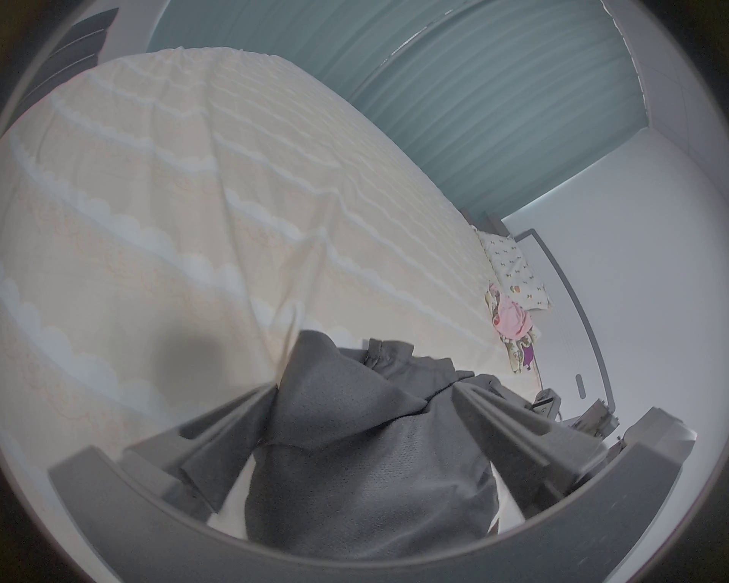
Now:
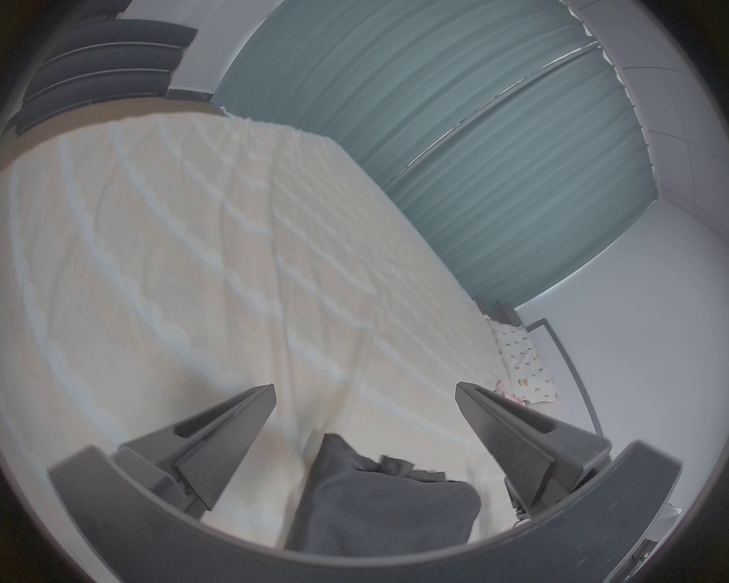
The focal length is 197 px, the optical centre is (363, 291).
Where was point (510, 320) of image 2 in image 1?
[497, 231]
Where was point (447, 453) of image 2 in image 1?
[450, 342]
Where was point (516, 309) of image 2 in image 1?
[503, 220]
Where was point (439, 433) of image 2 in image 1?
[437, 318]
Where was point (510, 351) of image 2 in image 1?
[500, 259]
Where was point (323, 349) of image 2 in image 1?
[274, 208]
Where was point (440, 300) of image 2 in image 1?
[421, 198]
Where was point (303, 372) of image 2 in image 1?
[248, 228]
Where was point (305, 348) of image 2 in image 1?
[249, 206]
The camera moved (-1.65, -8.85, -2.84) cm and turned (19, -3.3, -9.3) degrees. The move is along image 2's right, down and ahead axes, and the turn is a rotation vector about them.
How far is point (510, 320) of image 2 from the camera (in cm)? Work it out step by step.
In image 1: (497, 231)
Lens distortion: too large to triangulate
Depth by eye ≈ 150.5 cm
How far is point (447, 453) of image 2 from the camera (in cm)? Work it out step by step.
In image 1: (450, 342)
Lens distortion: too large to triangulate
Depth by eye ≈ 25.4 cm
